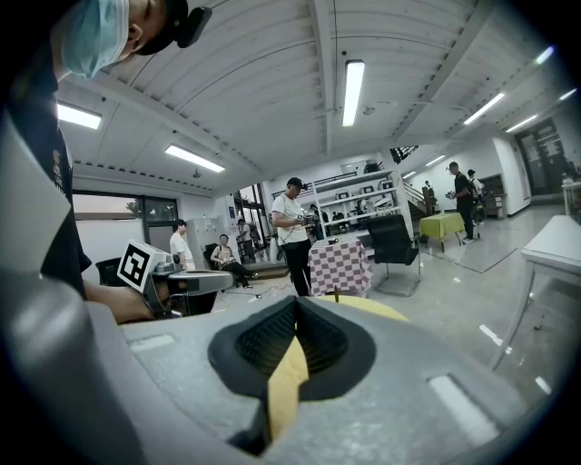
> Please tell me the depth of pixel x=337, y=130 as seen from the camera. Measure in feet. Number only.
8
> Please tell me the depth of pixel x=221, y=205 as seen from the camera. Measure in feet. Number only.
16
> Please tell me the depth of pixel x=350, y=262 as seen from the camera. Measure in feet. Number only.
5
